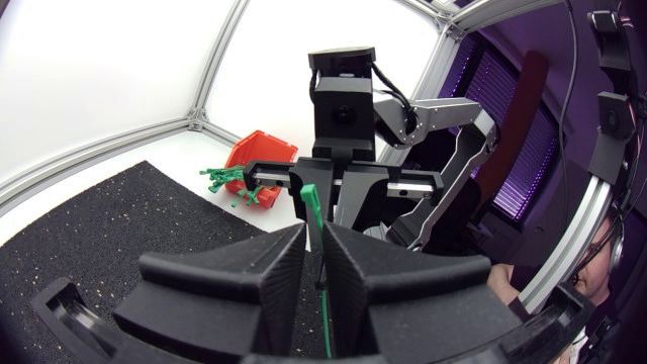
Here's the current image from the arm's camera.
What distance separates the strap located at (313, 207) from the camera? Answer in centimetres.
The strap located at (313, 207) sits about 10.6 centimetres away.

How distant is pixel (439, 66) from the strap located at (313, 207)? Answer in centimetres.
My estimate is 76.4 centimetres.

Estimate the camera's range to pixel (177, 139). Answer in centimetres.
Around 66.5 centimetres.

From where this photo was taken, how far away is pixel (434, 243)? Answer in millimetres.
Approximately 1244 millimetres.

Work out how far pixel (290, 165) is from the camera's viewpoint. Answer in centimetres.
19.0 centimetres from the camera.

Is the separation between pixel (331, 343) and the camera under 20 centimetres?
Nope.

